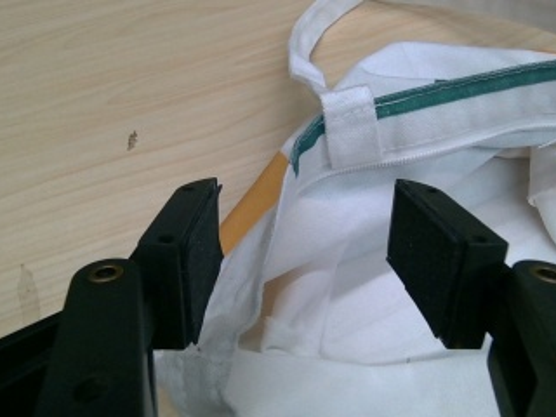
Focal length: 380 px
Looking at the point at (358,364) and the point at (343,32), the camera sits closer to the point at (358,364).
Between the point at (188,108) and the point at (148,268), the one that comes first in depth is the point at (148,268).
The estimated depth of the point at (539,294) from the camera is 0.065 m.
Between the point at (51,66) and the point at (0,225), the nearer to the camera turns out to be the point at (0,225).
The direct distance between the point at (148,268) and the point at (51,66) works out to 0.288 m.
